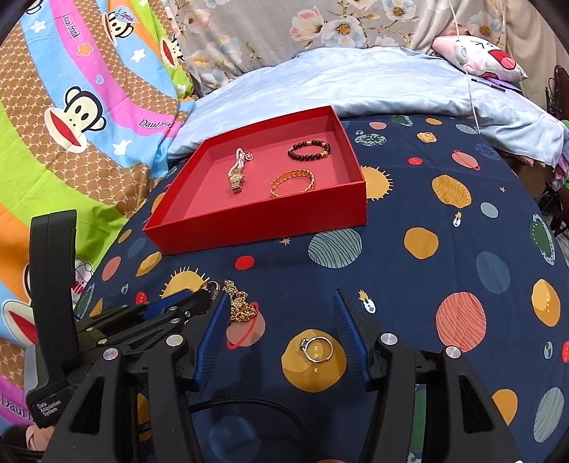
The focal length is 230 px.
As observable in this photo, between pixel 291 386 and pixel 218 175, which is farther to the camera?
pixel 218 175

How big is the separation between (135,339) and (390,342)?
126mm

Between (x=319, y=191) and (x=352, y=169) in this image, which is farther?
(x=352, y=169)

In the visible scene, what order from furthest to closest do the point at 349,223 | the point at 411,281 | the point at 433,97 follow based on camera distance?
the point at 433,97 → the point at 349,223 → the point at 411,281

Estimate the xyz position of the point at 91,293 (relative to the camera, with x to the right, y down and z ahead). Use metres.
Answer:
(-0.314, 0.097, 0.263)

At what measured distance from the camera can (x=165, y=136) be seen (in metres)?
0.526

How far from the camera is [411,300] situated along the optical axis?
0.148 meters

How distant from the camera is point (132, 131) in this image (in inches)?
19.88

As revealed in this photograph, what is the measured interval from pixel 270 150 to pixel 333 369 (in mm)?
337

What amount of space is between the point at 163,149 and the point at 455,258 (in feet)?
1.964

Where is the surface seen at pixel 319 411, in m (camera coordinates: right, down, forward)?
(0.024, 0.116, 0.114)

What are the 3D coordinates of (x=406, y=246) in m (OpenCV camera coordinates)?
(0.107, 0.012, 0.180)

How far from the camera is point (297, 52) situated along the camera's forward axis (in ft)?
2.940

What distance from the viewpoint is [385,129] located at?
33.4cm

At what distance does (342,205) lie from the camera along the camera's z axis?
0.630 ft

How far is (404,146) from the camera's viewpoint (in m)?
0.288

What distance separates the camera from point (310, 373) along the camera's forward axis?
13.5 cm

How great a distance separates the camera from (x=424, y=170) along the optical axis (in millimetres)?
240

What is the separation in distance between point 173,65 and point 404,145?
40.59 inches

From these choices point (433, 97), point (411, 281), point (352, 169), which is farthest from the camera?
point (433, 97)

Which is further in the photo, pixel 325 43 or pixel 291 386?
pixel 325 43

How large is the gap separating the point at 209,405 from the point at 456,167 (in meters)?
0.366

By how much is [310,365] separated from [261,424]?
5.7cm
